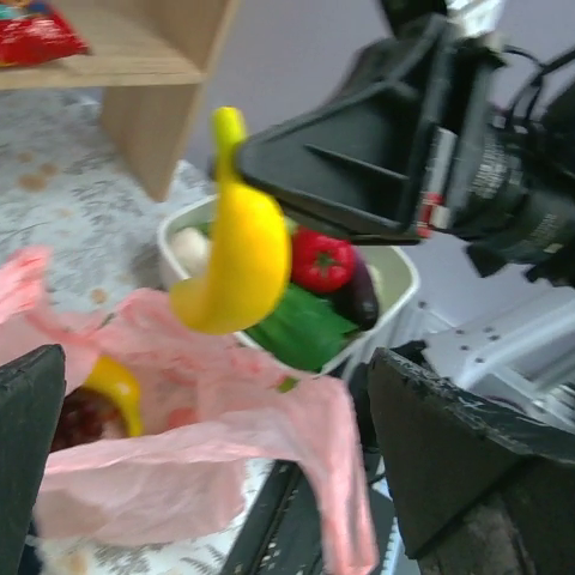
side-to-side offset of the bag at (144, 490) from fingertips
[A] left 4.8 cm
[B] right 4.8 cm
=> A
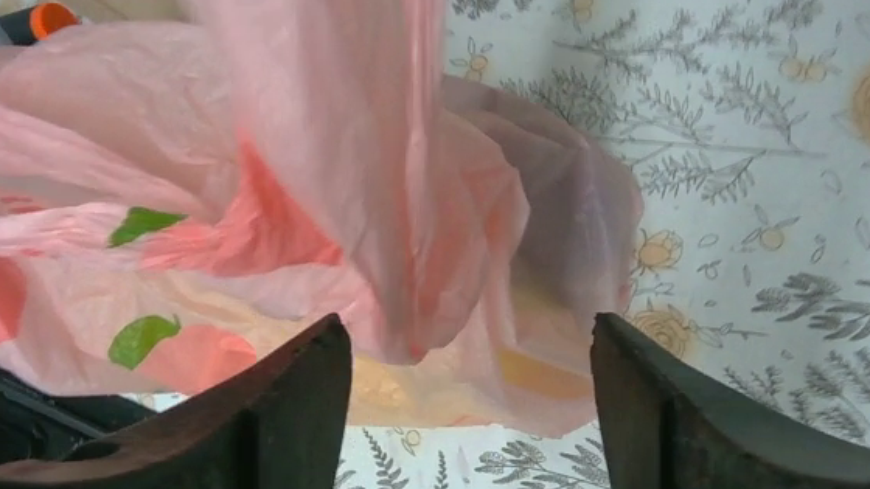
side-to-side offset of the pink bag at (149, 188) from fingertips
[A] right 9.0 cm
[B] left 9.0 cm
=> B
